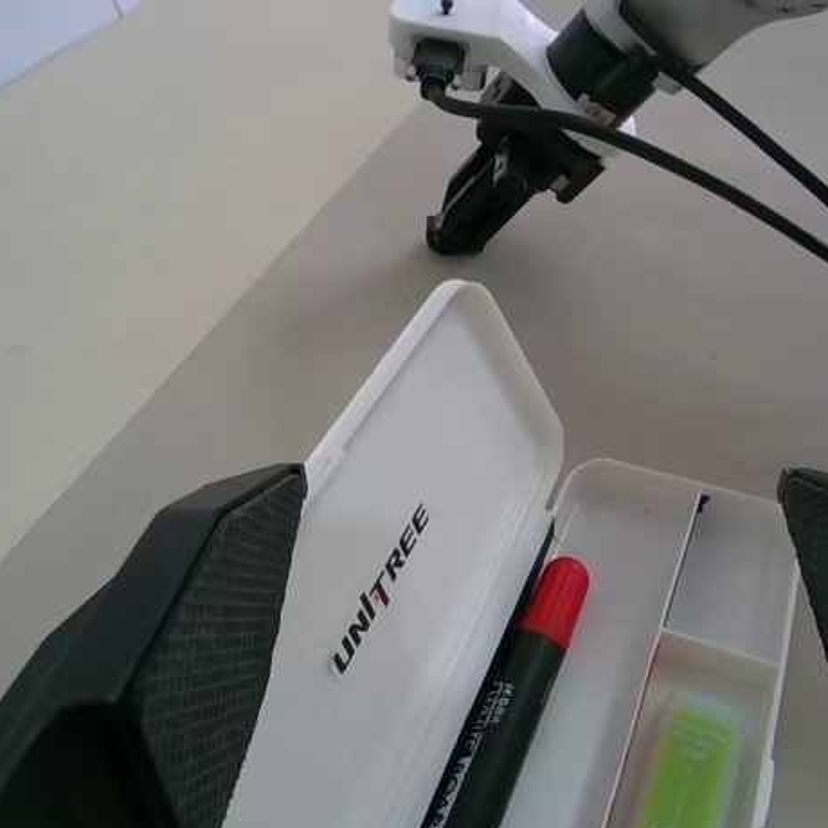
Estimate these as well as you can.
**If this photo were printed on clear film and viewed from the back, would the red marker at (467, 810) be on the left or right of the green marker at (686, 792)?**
right

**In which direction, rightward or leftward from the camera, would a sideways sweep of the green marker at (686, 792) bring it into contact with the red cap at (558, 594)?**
leftward

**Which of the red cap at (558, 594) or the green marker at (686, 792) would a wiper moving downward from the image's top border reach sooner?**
the red cap

